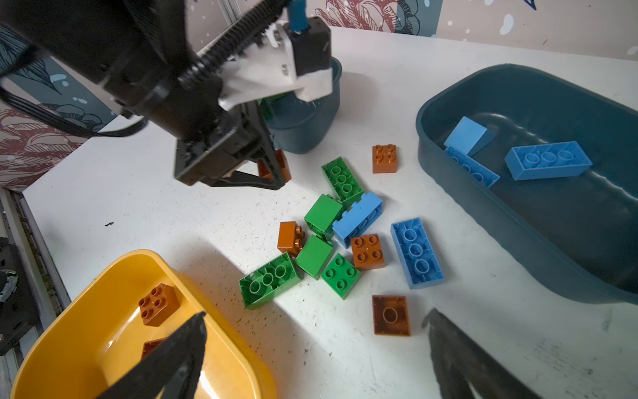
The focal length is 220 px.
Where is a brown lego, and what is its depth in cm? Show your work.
Position in the image: (390, 318)
Edges: (373, 316), (408, 315)
Apparent size = √((408 - 373)² + (316 - 315)²) = 35 px
Real size ≈ 3.3 cm
Depth = focal length × real size / apparent size = 220 × 3.3 / 35 = 20.7 cm
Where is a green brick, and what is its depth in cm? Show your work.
Position in the image: (340, 275)
Edges: (331, 287), (351, 263)
Apparent size = √((351 - 331)² + (287 - 263)²) = 31 px
Real size ≈ 3.1 cm
Depth = focal length × real size / apparent size = 220 × 3.1 / 31 = 22.0 cm
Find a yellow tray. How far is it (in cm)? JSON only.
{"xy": [87, 349], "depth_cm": 25.7}
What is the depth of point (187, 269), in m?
0.306
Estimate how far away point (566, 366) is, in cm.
18.5
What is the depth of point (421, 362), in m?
0.206
